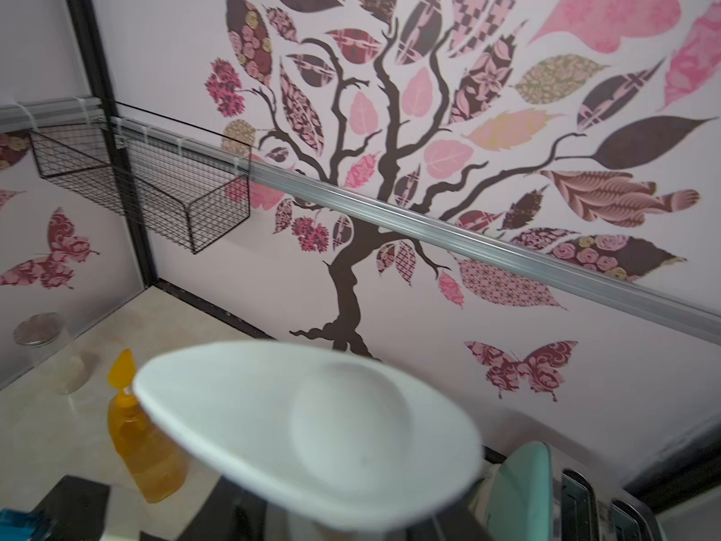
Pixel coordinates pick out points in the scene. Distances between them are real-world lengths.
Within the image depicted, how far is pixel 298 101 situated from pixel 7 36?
0.475 meters

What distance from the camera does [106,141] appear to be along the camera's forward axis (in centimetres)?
59.9

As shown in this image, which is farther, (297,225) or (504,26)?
(297,225)

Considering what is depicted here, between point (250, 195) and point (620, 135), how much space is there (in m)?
0.578

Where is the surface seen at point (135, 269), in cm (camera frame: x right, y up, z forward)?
(-62.8, 0.3, 79.0)

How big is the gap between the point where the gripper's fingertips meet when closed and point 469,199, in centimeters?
44.0

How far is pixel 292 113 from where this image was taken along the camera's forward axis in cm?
48.5

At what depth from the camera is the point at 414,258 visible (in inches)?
22.11

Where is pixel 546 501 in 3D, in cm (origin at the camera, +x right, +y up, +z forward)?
(24.7, -28.8, 44.2)

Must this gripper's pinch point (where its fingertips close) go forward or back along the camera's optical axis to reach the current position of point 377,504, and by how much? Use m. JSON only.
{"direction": "back", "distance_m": 0.035}

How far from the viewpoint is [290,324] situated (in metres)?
0.760

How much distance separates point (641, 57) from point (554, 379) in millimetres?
472

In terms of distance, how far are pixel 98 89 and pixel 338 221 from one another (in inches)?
21.08

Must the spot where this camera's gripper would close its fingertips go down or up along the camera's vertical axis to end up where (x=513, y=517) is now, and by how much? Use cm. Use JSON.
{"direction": "down", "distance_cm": 28.5}

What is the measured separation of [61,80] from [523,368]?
0.997 metres

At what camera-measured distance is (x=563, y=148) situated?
0.402 metres

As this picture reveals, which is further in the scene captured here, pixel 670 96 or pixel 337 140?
pixel 337 140

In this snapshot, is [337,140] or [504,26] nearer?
[504,26]

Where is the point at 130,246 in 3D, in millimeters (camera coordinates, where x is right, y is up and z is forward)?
(-614, 59, 753)

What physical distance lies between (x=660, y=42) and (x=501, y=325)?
397mm

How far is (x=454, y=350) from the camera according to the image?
63.8 centimetres

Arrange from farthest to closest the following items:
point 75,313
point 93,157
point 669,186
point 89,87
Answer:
1. point 75,313
2. point 93,157
3. point 89,87
4. point 669,186

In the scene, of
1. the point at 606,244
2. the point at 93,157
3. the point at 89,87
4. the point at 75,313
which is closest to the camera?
the point at 606,244

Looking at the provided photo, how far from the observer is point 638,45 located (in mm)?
336

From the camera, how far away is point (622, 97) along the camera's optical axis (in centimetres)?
36.1

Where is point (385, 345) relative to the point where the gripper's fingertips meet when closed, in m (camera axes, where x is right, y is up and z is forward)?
(0.061, -0.107, 0.596)

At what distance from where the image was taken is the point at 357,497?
0.064 m
